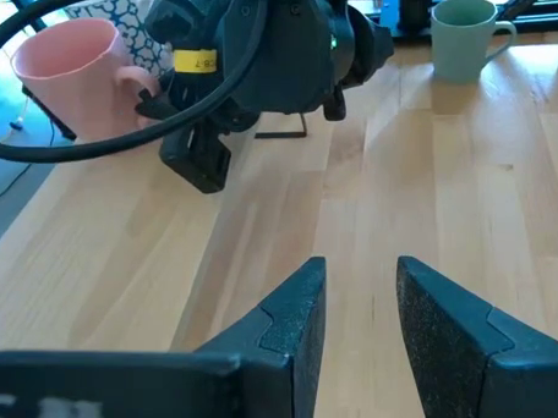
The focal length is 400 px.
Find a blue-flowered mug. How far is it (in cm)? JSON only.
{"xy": [121, 9], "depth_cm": 38.2}
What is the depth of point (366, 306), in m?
0.406
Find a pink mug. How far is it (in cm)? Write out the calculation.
Location: (89, 73)
Edges: (50, 110), (127, 50)
Apparent size = sqrt((127 - 50)^2 + (110 - 50)^2) = 98 px
Physical size: about 8.5 cm
Depth = focal length * physical size / apparent size = 400 * 8.5 / 98 = 34.7 cm
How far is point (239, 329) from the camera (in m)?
0.065
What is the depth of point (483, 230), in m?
0.440
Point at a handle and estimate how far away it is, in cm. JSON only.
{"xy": [503, 25], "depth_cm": 56.6}
